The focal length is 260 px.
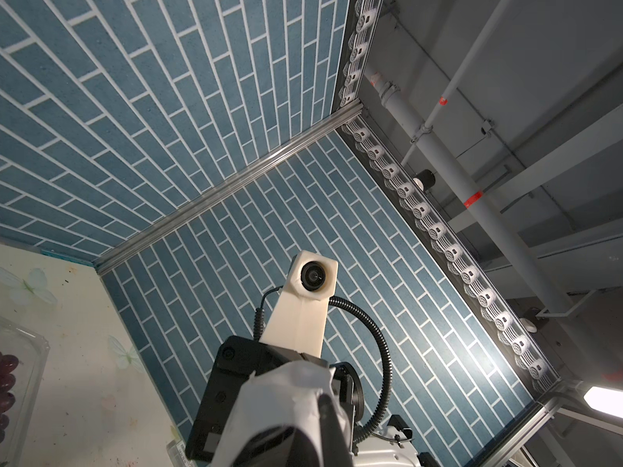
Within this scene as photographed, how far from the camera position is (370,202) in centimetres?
88.6

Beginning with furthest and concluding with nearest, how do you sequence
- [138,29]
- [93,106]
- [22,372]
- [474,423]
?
[474,423] > [93,106] > [138,29] > [22,372]

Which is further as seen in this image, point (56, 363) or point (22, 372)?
point (56, 363)

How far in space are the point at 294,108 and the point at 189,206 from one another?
421 millimetres

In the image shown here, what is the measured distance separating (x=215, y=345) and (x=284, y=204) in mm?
444

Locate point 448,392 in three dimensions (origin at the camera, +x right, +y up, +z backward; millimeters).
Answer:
(398, -431, -724)

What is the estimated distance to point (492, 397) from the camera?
72.6cm

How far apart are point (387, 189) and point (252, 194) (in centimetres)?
45.4

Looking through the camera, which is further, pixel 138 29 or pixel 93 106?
pixel 93 106

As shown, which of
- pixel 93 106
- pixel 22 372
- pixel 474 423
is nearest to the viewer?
pixel 22 372

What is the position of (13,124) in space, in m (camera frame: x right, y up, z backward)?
(-0.448, 0.154, -0.415)

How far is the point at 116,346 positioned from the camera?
0.609 meters

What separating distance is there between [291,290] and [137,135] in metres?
0.543

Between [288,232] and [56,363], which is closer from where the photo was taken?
[56,363]

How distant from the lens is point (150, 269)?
78.0 centimetres

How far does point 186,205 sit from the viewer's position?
81.9cm

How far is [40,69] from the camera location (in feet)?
1.272

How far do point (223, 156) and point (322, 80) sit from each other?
1.148 ft

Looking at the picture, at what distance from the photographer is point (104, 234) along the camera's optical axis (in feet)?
2.300

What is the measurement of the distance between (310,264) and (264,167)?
73.9cm

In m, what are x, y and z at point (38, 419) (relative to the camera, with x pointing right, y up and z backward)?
(-0.399, -0.253, -0.373)

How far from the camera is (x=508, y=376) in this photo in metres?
0.744

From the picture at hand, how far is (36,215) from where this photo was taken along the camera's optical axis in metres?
0.541
